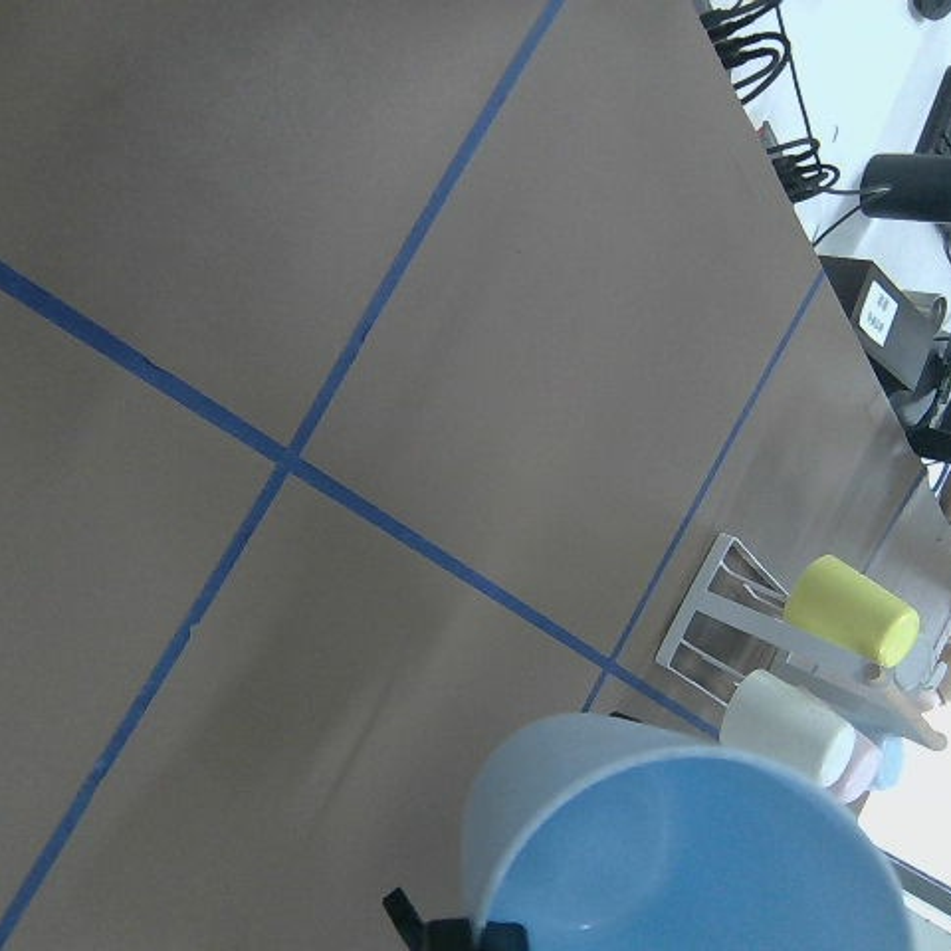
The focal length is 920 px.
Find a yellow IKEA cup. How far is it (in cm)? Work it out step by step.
Location: (839, 605)
Edges: (840, 644), (871, 582)
Span in the image = √((871 − 840)² + (644 − 582)²) = 69 px
Actual span ≈ 5.9 cm
Distance = focal length × actual span / span in the image = 920 × 5.9 / 69 = 78.7 cm
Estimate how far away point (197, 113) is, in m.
0.413
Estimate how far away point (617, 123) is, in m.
0.591
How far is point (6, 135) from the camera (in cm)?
36.6
